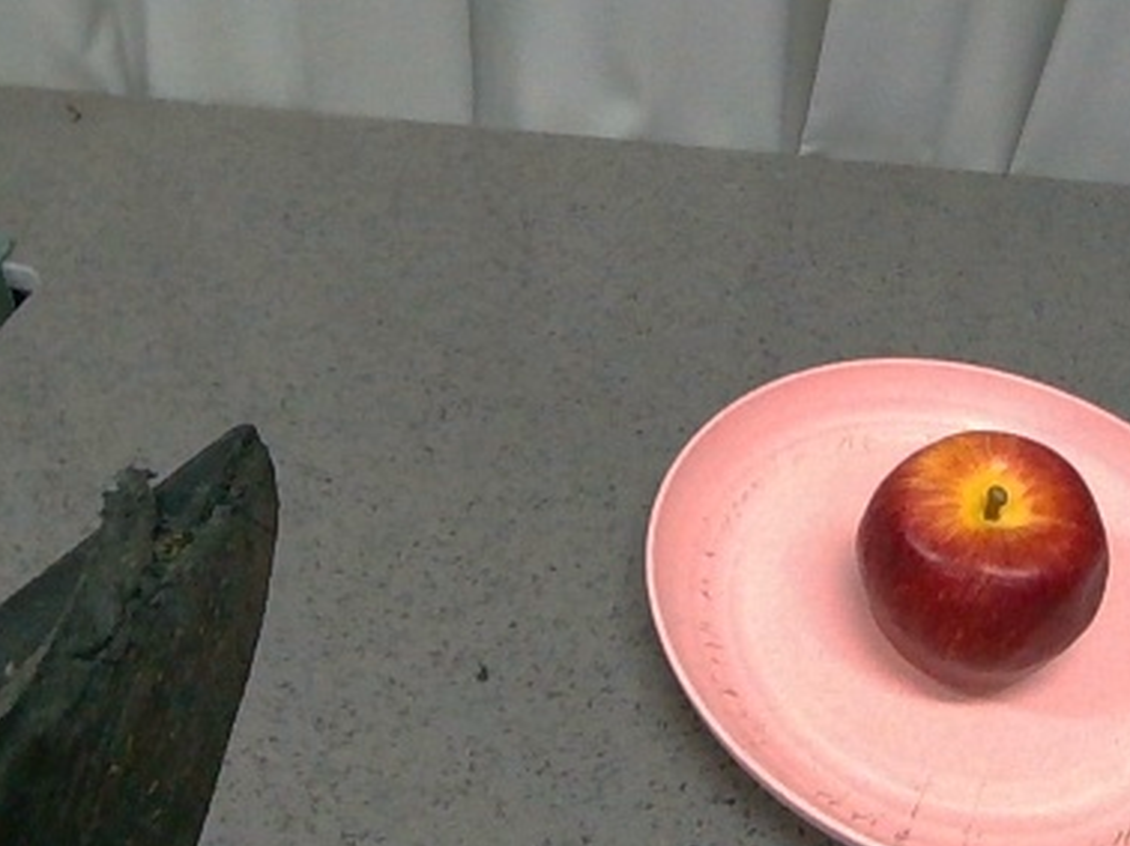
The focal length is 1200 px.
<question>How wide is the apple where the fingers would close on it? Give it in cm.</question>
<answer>Approximately 8 centimetres</answer>
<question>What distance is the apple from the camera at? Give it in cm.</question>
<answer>Approximately 38 centimetres</answer>
